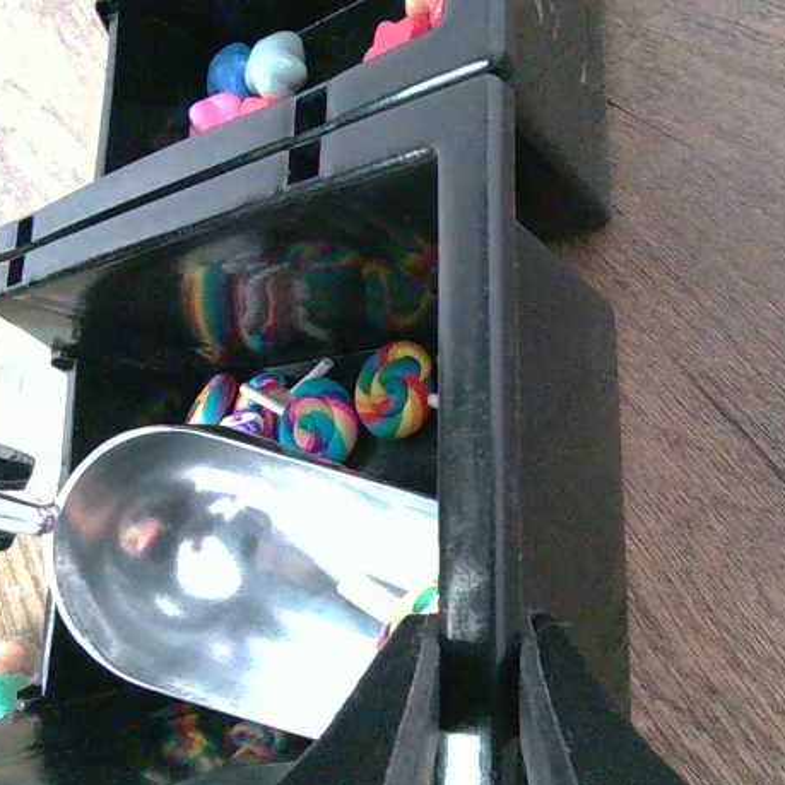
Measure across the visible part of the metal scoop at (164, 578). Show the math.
Actual size ≈ 5.6 cm
Endpoints: (131, 679), (214, 430)
Apparent size = √((214 - 131)² + (679 - 430)²) = 262 px
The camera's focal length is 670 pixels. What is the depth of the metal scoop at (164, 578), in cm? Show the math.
Depth = focal length × actual size / apparent size = 670 × 5.6 / 262 = 14.3 cm
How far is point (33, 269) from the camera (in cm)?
14.6
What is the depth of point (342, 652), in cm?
13.7
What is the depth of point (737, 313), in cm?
14.6
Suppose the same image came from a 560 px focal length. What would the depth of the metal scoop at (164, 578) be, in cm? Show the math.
Depth = focal length × actual size / apparent size = 560 × 5.6 / 262 = 12.0 cm
